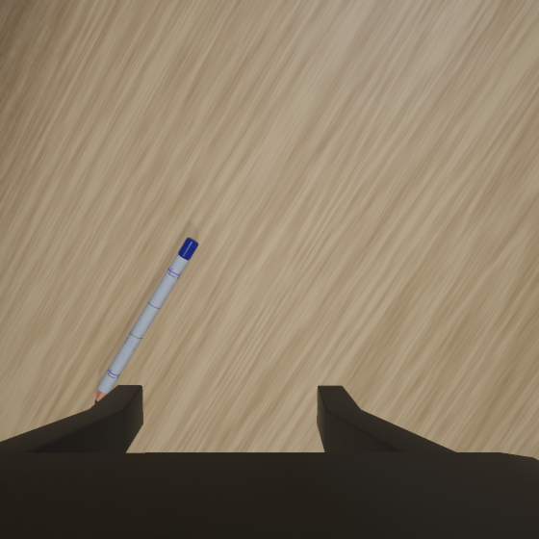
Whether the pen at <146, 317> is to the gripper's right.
no

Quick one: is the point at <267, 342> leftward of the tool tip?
no

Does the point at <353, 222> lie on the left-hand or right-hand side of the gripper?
right

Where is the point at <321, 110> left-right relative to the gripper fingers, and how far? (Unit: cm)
4.9 right

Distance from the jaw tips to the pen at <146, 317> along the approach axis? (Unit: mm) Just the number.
152

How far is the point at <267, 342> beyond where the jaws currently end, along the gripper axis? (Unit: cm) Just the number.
15.8

